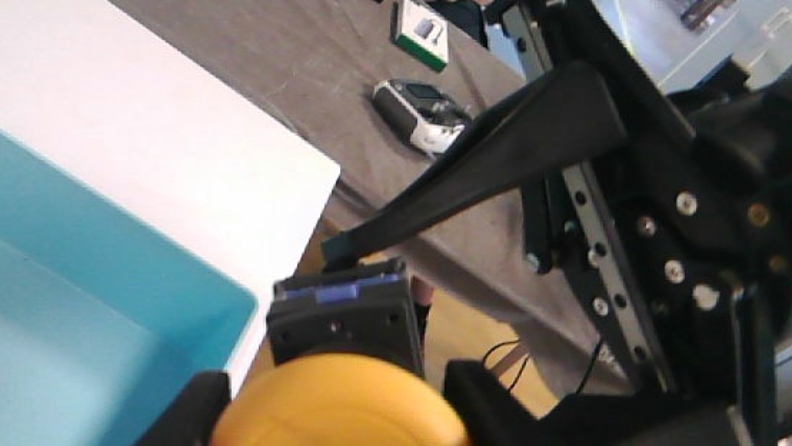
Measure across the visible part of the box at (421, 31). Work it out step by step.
Real size: about 12.1 cm
Opposite edges: (396, 14), (447, 49)
Size in pixels = sqrt((447 - 396)^2 + (49 - 14)^2) = 62 px
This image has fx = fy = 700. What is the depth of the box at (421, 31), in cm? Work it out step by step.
Distance = focal length * real size / size in pixels = 700 * 12.1 / 62 = 136.6 cm
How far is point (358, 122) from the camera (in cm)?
107.9
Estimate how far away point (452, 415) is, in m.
0.101
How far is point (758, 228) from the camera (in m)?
0.174
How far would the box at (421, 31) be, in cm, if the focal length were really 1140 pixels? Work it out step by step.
Distance = focal length * real size / size in pixels = 1140 * 12.1 / 62 = 222.5 cm
